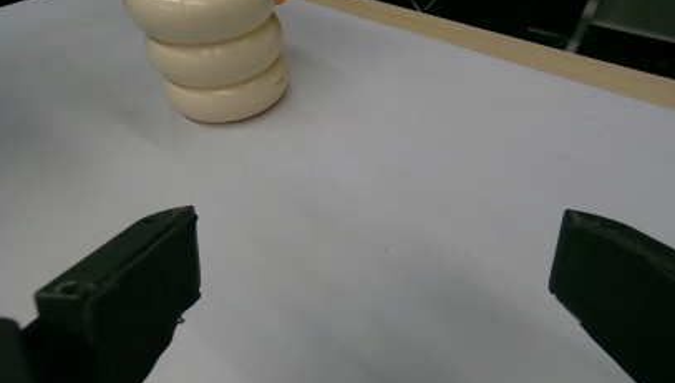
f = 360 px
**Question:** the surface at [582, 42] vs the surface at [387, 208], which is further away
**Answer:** the surface at [582, 42]

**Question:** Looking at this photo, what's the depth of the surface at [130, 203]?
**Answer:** 0.238 m

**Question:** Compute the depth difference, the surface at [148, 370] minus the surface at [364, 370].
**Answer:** -0.096 m

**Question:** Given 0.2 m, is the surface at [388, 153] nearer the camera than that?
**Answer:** no

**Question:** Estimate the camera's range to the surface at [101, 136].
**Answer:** 0.285 m

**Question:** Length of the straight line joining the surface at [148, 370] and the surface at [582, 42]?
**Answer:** 1.755 m

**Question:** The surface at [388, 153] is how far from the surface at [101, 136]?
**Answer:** 0.226 m

